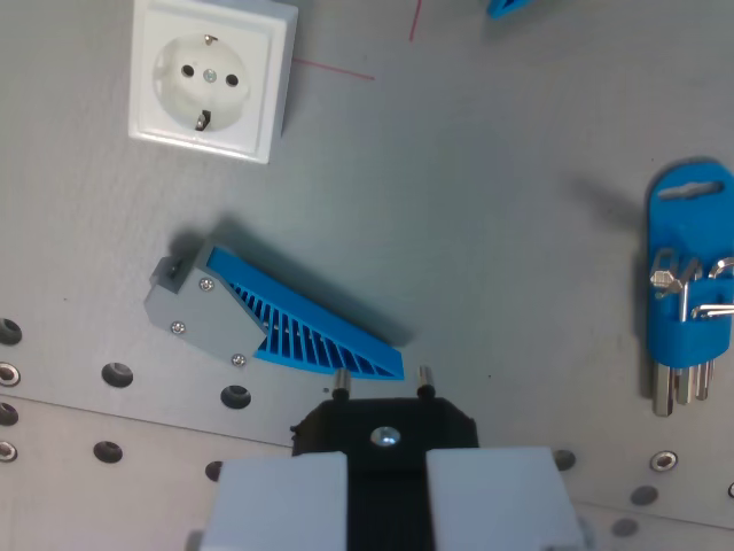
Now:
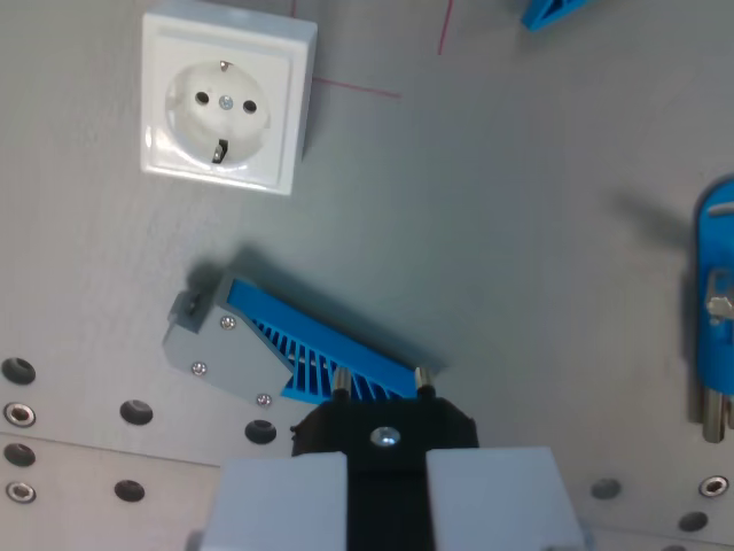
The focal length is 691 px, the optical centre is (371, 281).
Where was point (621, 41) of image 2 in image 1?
[577, 34]
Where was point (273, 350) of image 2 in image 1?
[249, 313]
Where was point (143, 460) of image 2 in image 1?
[123, 422]
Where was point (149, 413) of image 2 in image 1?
[130, 377]
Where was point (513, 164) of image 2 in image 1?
[477, 146]
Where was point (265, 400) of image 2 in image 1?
[239, 360]
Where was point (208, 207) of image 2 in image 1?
[191, 177]
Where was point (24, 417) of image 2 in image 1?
[9, 376]
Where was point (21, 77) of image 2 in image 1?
[19, 47]
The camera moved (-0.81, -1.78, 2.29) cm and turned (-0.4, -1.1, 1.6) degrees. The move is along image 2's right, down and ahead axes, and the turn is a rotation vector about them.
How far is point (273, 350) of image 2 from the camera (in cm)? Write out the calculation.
In image 1: (249, 313)
Lens distortion: small
Without the rotation = (249, 313) rotated by (0.4, 1.1, -1.6) degrees = (264, 311)
Shift in y = 311 - 350 = -39 px
Pixels from centre = 311 - 281 = 30 px
Depth = (focal length * move down - pixels from centre * move ahead) / shift = (691 * (-1.78) - 30 * 2.29) / (-39) = (-1229.98 - 68.7) / (-39) = -1298.68 / (-39) = 33.3 cm
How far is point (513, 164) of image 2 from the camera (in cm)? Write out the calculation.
In image 1: (477, 146)
Lens distortion: small
Without the rotation = (477, 146) rotated by (0.4, 1.1, -1.6) degrees = (487, 137)
Shift in y = 137 - 164 = -27 px
Pixels from centre = 137 - 281 = -144 px
Depth = (focal length * move down - pixels from centre * move ahead) / shift = (691 * (-1.78) - (-144) * 2.29) / (-27) = (-1229.98 - (-329.76)) / (-27) = -900.22 / (-27) = 33.3 cm
